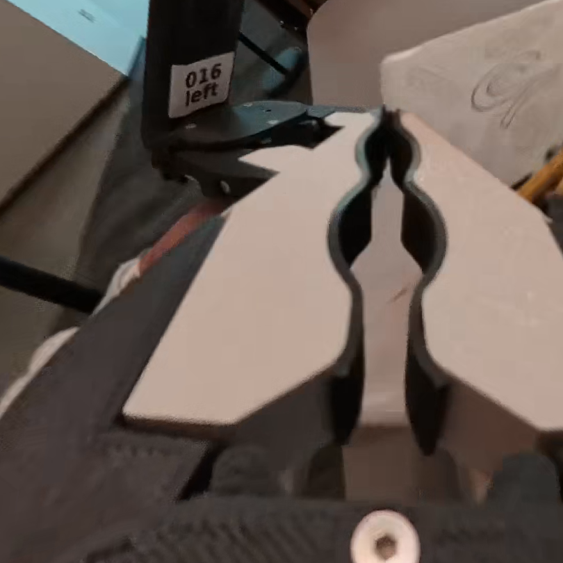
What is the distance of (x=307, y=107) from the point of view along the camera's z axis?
0.961 feet

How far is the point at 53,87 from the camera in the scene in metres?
4.022

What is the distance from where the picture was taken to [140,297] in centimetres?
8.7

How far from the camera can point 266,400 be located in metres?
0.072

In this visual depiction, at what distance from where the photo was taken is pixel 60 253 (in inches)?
134.88

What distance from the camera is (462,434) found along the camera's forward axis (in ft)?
0.246

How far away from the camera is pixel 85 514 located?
0.067 m

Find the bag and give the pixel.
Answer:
(552, 65)
